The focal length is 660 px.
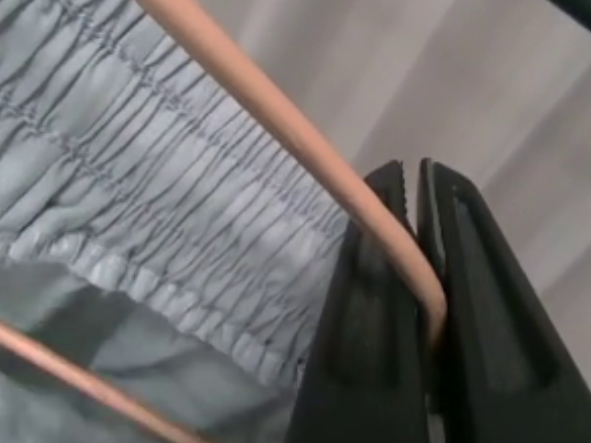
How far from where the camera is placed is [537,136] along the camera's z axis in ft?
3.15

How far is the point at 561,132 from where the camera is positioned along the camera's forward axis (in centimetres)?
93.7

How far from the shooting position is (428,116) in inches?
40.18

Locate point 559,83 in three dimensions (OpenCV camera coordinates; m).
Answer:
(0.378, -0.197, 0.902)

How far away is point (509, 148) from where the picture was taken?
0.99 m

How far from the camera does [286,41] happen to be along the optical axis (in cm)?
106.6

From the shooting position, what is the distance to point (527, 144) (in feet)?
3.19

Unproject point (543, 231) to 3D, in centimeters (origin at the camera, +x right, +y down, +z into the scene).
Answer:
(40.3, 1.7, 103.4)

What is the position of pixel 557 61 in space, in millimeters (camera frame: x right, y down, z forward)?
(368, -225, 886)

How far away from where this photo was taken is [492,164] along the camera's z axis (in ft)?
3.32

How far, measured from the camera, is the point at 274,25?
105.7cm

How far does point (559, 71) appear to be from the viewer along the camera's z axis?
89.1 centimetres
